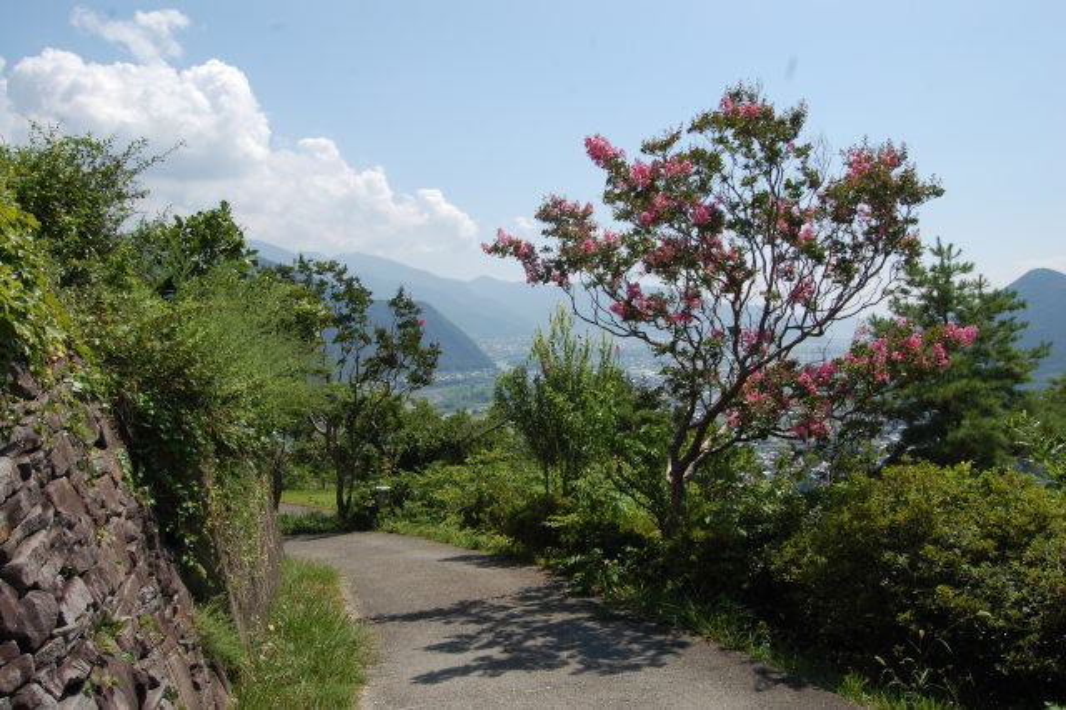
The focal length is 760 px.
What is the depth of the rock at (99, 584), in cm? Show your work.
Opposite edges: (84, 572), (103, 603)
True size: about 15.9 cm
Apparent size = sqrt((103 - 84)^2 + (603 - 572)^2) = 36 px
Distance from the camera = focal length * true size / apparent size = 760 * 15.9 / 36 = 335.7 cm
